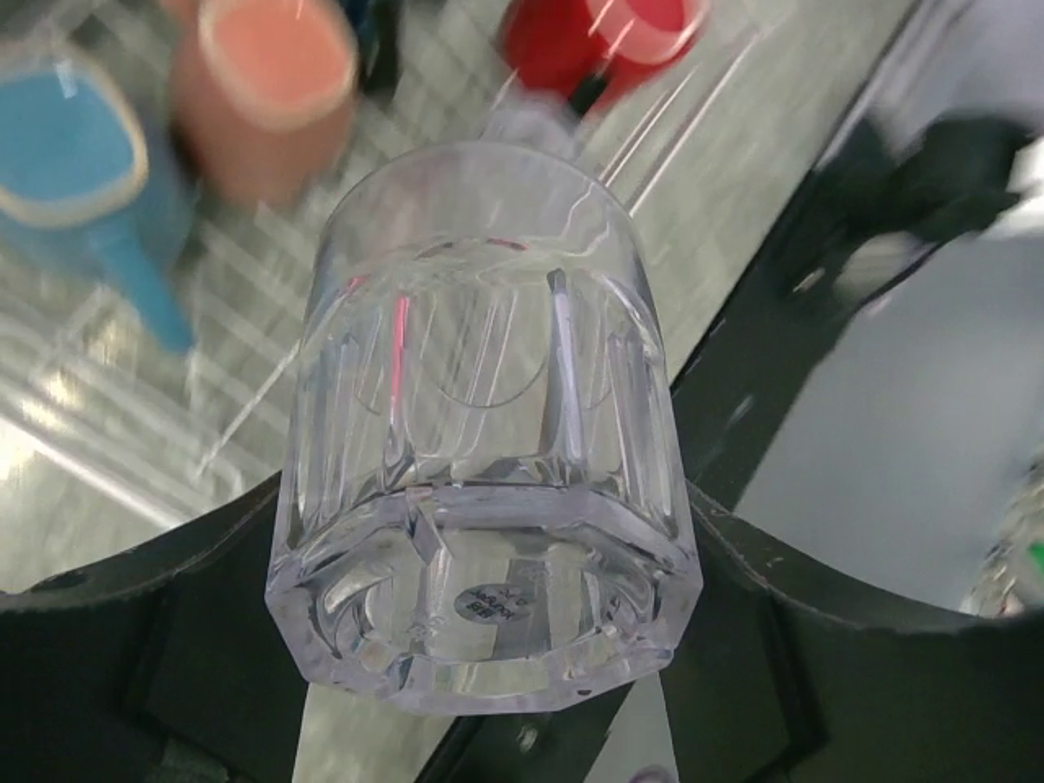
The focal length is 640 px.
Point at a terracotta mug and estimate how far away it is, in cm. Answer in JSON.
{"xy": [263, 80], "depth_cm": 23.1}
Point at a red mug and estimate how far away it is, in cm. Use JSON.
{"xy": [560, 41], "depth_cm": 33.6}
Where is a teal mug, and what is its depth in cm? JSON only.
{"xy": [95, 194], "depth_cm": 21.1}
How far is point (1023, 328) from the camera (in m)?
0.74
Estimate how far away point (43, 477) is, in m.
0.33
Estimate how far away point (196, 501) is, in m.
0.36
